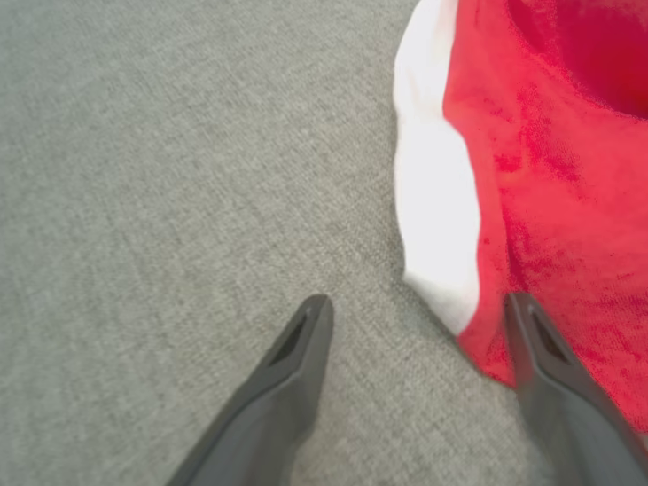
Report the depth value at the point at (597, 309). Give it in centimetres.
8.5

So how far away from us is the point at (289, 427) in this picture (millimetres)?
81

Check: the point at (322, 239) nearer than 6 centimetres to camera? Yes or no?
no

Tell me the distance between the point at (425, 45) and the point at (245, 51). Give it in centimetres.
6.5

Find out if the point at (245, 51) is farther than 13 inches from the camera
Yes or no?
no

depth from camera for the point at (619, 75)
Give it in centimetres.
11.2

